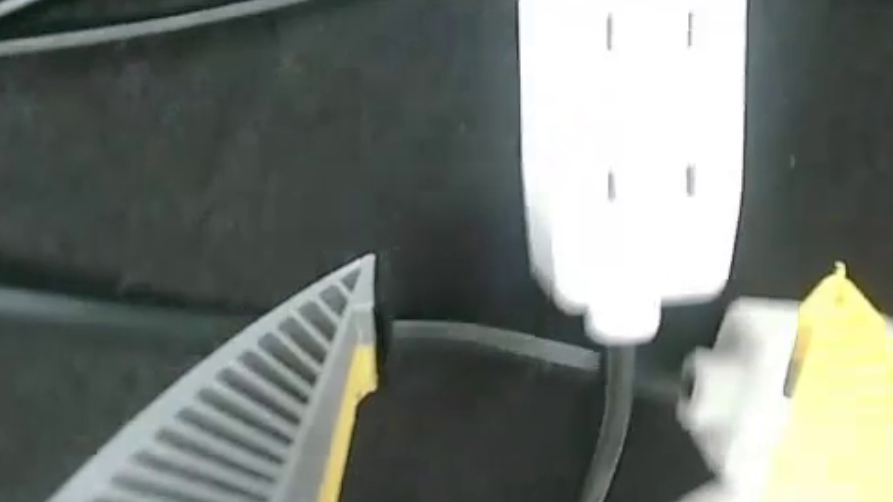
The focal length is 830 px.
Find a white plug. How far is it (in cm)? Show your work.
Position in the image: (632, 44)
Edges: (523, 150), (742, 150)
Span in pixels = 742 − 523 = 219 px
Actual span ≈ 3.2 cm
Depth = focal length × actual span / span in pixels = 830 × 3.2 / 219 = 12.1 cm
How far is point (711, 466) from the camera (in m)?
0.155
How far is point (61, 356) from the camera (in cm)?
13.3
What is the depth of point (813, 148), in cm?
14.2
